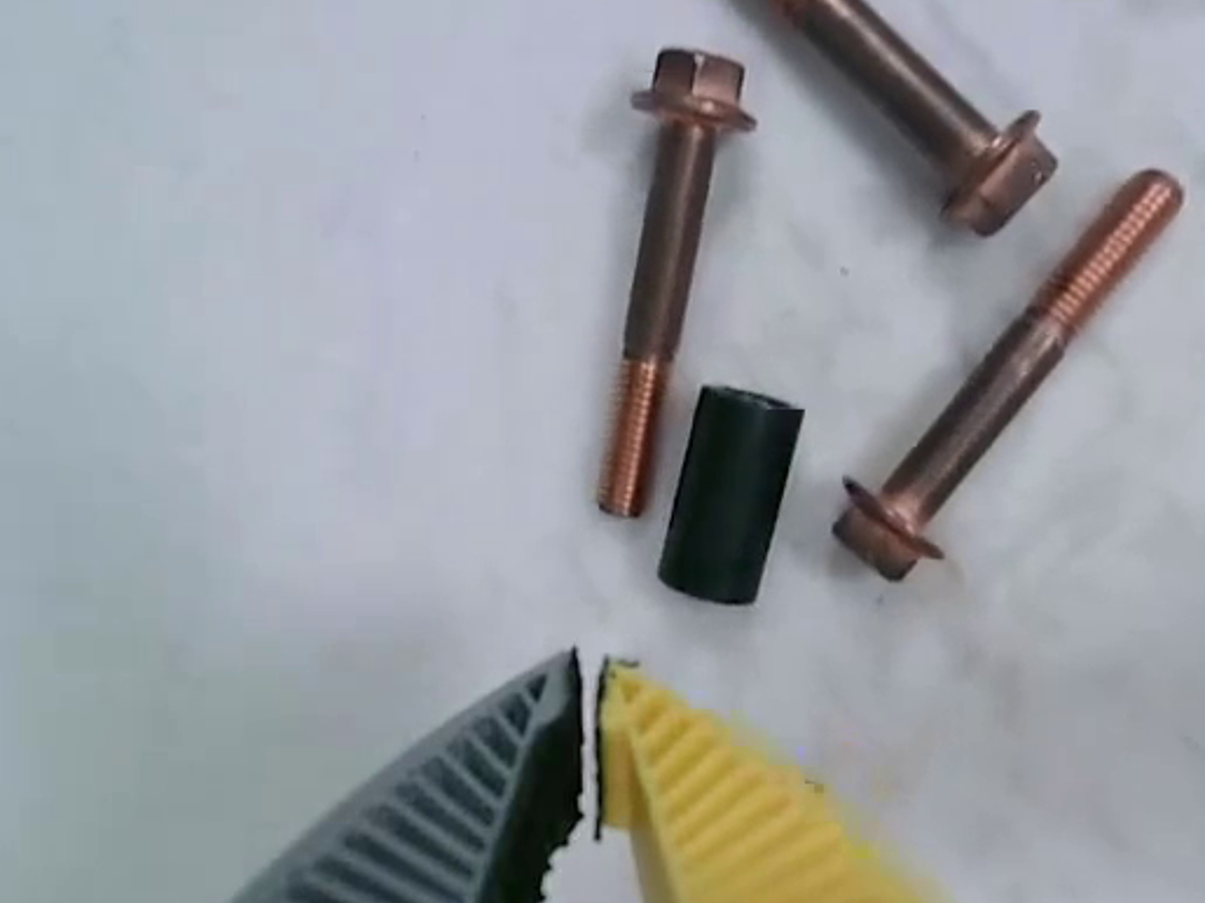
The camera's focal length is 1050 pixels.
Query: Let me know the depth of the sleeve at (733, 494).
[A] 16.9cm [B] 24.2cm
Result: A
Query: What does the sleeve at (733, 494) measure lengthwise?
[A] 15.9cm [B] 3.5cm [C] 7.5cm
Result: B
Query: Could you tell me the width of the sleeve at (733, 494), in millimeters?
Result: 17mm
